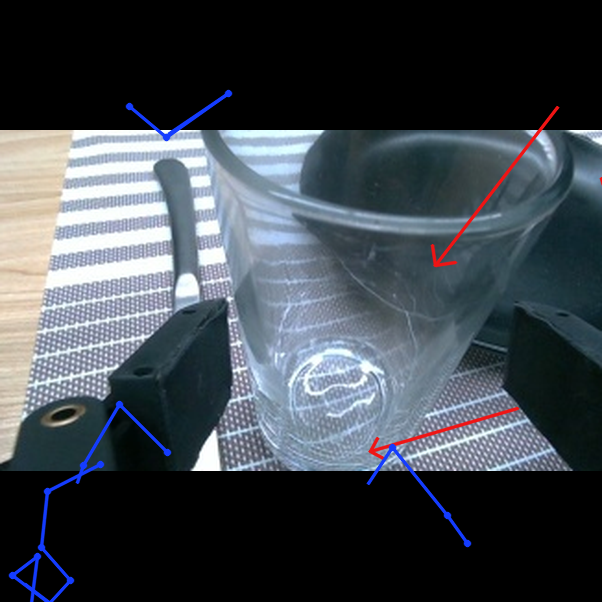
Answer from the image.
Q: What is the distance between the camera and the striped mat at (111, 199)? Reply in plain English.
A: In camera coordinates, the striped mat at (111, 199) has a depth of 0.231 meters.
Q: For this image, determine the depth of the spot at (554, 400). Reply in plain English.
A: The spot at (554, 400) sits 0.078 meters from the camera.
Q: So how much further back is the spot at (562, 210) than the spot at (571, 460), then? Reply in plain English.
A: The camera's distance to the spot at (562, 210) is greater than its distance to the spot at (571, 460) by 0.152 meters.
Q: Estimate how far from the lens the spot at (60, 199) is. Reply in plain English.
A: The camera depth at the spot at (60, 199) is 0.229 meters.
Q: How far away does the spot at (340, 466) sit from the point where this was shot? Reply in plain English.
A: The spot at (340, 466) appears at a camera distance of 0.123 meters.
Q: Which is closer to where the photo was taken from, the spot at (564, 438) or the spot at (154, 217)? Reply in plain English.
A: Between the spot at (564, 438) and the spot at (154, 217), the one closer to the camera is the spot at (564, 438).
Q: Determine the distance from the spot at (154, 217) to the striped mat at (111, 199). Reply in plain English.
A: Measured point to point, the spot at (154, 217) and the striped mat at (111, 199) are 0.031 meters apart.
